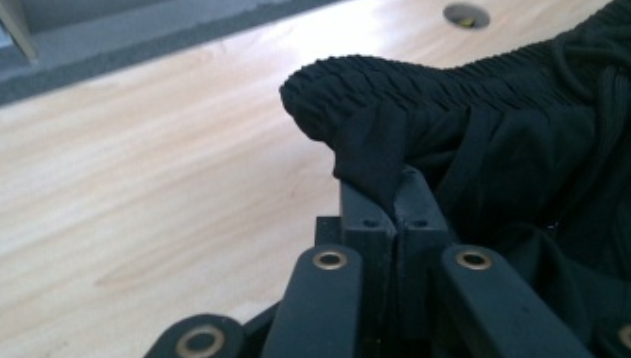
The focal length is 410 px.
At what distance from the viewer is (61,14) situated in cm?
140.7

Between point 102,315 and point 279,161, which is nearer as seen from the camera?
point 102,315

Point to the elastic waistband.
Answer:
(379,102)

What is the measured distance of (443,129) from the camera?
5.66 inches

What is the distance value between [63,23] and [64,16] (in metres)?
0.04

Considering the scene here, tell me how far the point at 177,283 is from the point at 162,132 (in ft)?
0.40

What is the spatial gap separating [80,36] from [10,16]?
0.19 m

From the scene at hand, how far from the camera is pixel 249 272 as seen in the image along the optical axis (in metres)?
0.25

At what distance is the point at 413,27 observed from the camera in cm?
39.8

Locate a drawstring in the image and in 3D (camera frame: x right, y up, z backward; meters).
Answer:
(611, 87), at (0.129, 0.040, -0.169)

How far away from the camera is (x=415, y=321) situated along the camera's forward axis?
8.0 cm

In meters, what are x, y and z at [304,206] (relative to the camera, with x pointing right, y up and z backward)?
(-0.007, -0.018, -0.275)

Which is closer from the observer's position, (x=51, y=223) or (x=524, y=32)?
(x=51, y=223)

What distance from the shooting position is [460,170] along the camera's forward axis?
14.1 cm

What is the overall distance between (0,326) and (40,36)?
1.42 meters

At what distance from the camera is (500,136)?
15.0cm

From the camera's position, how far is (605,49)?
177 millimetres

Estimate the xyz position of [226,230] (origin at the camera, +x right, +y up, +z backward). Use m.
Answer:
(-0.056, -0.033, -0.263)

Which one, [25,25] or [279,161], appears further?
[25,25]
